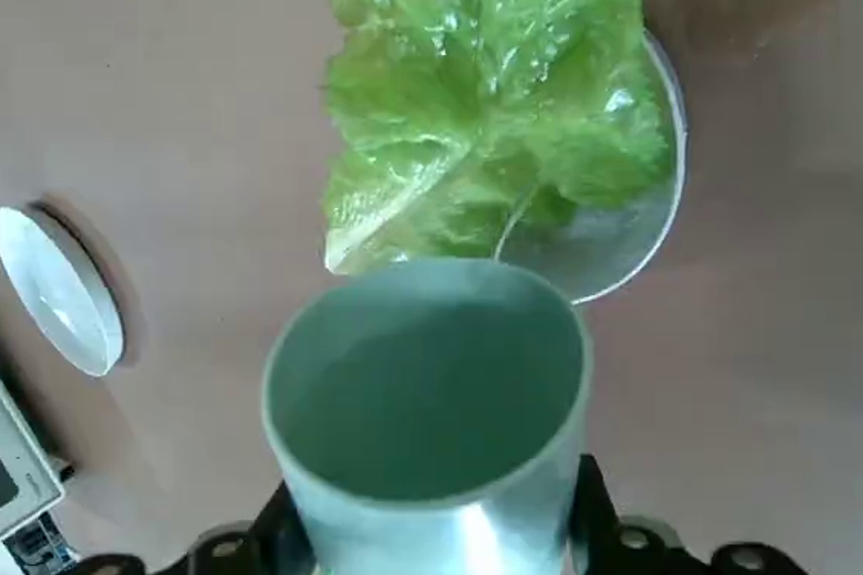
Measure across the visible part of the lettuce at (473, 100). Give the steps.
True size ≈ 11.0 cm
Endpoints: (325, 100), (672, 100)
Apparent size = 672 − 325 = 347 px
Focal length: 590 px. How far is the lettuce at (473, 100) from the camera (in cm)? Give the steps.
Distance from the camera = focal length × true size ÷ apparent size = 590 × 11.0 ÷ 347 = 18.7 cm
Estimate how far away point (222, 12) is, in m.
0.316
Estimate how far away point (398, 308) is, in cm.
14.7
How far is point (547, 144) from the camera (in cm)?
19.8
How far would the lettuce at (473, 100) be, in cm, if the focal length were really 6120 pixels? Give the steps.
Distance from the camera = focal length × true size ÷ apparent size = 6120 × 11.0 ÷ 347 = 194.0 cm
